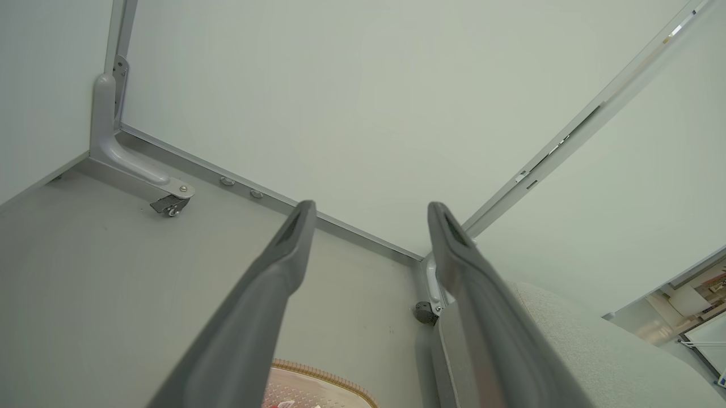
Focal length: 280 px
Operator: Distance, the basket at pixel [323, 378] to the grey floor at pixel [85, 272], in cm? Leave out the unit.
Robot: 42.2
Operator: Distance, the wheeled bracket at pixel [169, 203] to the seat at pixel [567, 340], in cm? Leave out the unit.
Robot: 80.3
Operator: Distance, the small black caster at pixel [422, 312] to the point at [409, 263], in cm? Leave out the unit.
Robot: 20.4
